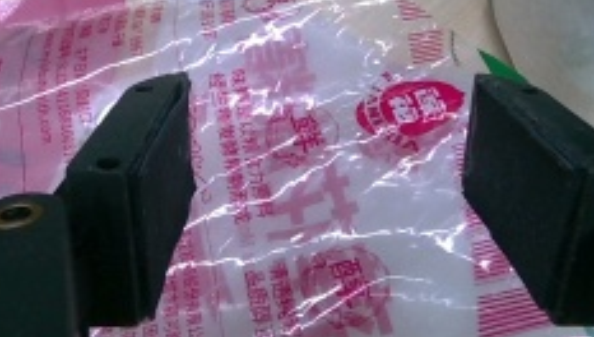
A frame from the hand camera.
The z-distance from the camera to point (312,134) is 151 mm.
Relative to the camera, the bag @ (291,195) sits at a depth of 145 mm.
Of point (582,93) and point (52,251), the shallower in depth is point (52,251).
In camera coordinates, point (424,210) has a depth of 141 mm.
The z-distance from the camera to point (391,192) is 144 mm.
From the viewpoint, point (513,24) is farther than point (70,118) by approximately 31 mm.
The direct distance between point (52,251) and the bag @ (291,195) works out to 86 mm.
